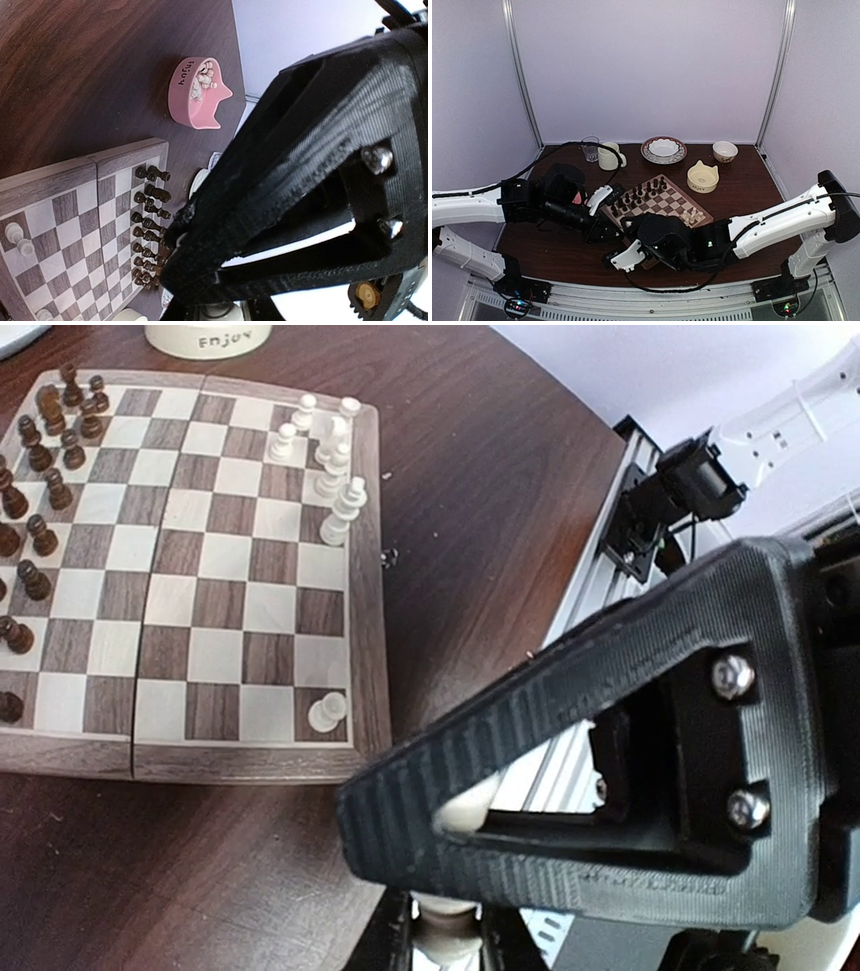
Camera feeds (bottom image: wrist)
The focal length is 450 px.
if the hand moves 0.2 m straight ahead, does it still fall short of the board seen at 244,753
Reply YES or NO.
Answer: NO
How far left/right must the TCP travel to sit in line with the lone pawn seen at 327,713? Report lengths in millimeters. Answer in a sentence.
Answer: The TCP must translate sideways to align with the lone pawn seen at 327,713, by 64 mm to the left.
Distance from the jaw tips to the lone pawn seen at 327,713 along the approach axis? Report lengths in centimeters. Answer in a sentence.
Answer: For the fingertips to be even with the lone pawn seen at 327,713, the arm must advance 13.9 cm.
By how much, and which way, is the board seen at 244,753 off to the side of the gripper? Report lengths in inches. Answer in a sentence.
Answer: Relative to the jaws, the side-to-side position of the board seen at 244,753 is 4.1 in to the left.
